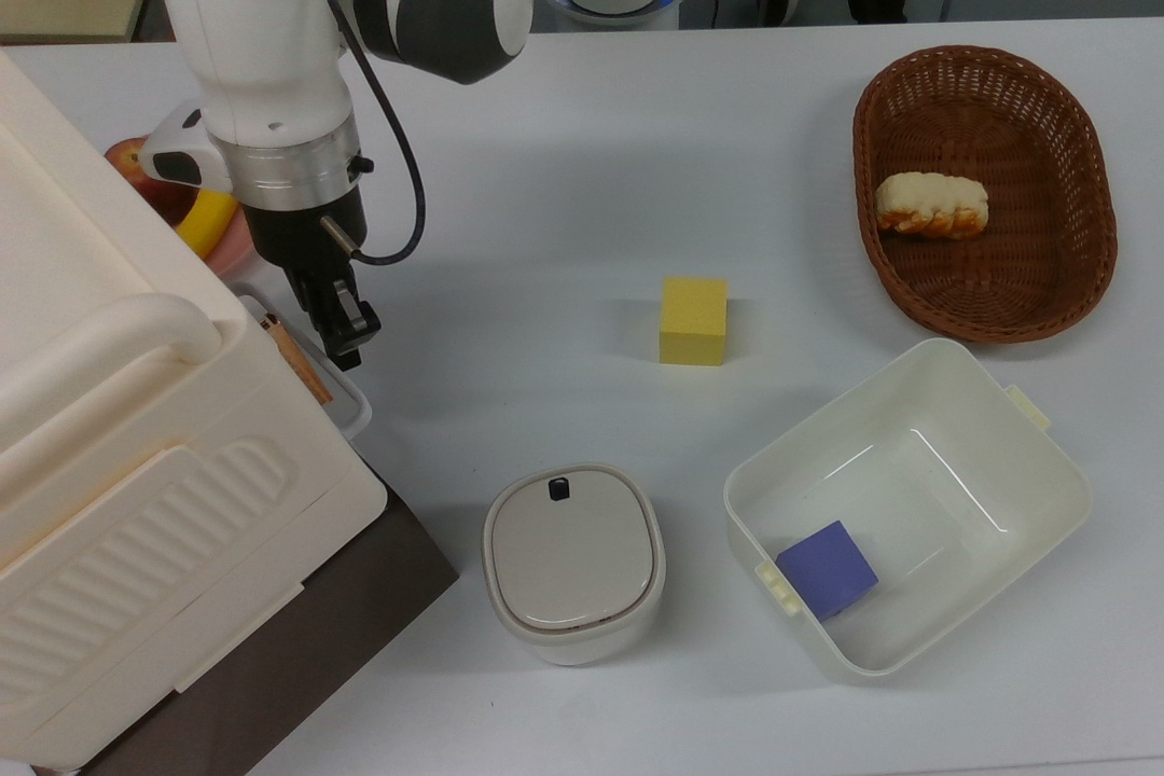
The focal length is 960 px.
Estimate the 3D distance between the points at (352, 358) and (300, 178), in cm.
19.6
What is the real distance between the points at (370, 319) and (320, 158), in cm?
12.8
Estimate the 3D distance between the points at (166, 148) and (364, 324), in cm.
16.1
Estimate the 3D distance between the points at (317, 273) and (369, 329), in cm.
5.1
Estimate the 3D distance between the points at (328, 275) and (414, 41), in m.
0.170
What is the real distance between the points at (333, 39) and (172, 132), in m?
0.130
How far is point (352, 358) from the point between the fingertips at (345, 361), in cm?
2.2
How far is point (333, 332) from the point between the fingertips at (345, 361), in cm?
5.4
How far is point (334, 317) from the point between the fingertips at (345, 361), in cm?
6.8
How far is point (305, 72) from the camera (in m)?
0.539
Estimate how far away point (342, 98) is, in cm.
58.1
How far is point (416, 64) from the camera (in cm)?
60.0
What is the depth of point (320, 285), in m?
0.662
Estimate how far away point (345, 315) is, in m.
0.669
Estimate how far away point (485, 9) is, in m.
0.562
